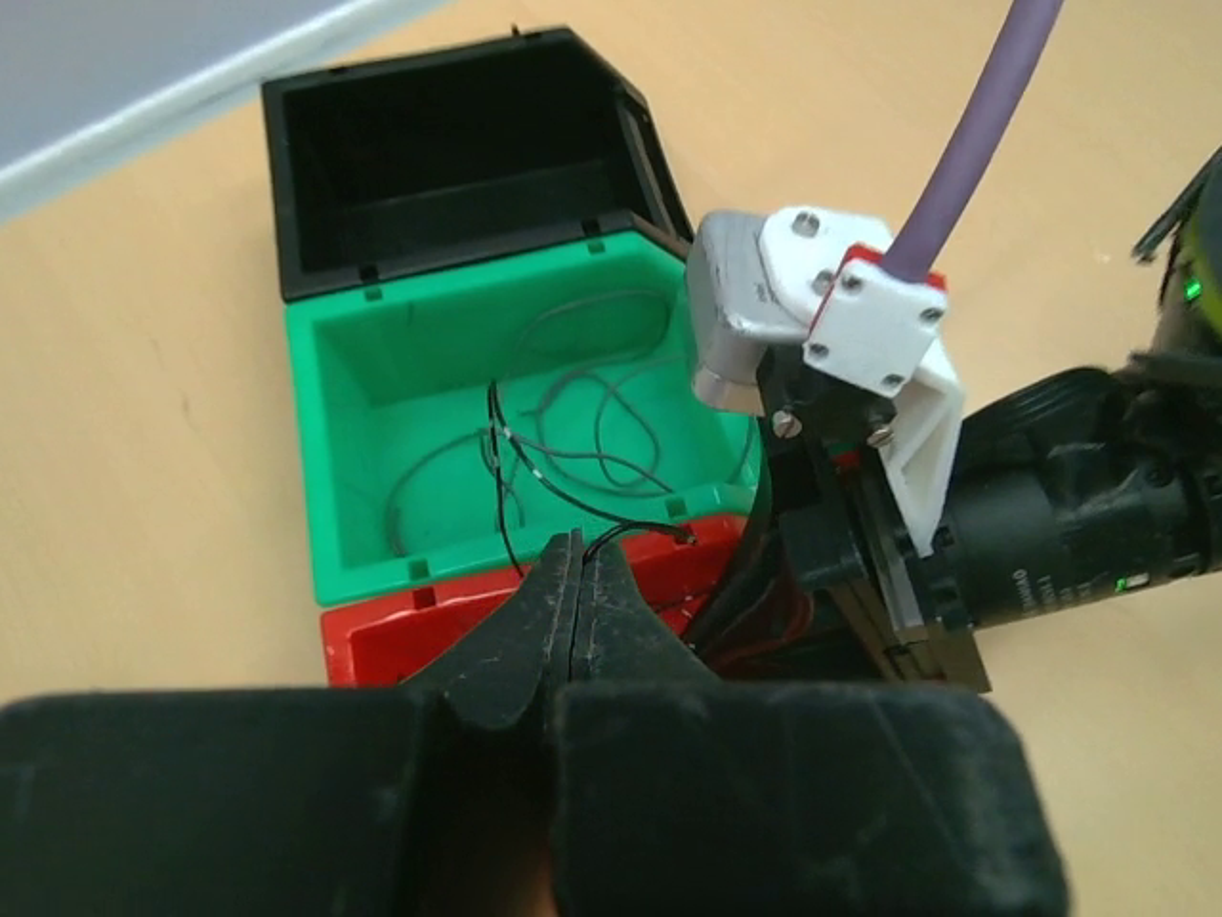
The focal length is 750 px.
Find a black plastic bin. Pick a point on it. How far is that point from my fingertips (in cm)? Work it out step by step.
Where the fingertips would meet: at (587, 550), depth ≈ 14.9 cm
Black plastic bin: at (451, 157), depth ≈ 38.1 cm
Forward = object depth − fingertip depth = 38.1 − 14.9 = 23.2 cm
Right of the fingertips ≈ -7.9 cm
Down from the fingertips ≈ -17.6 cm
Distance = √(forward² + right² + down²) = √(23.2² + (-7.9)² + (-17.6)²) = 30.2 cm
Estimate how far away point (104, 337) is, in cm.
37.0
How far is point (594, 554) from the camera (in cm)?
13.0
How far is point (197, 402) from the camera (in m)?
0.357
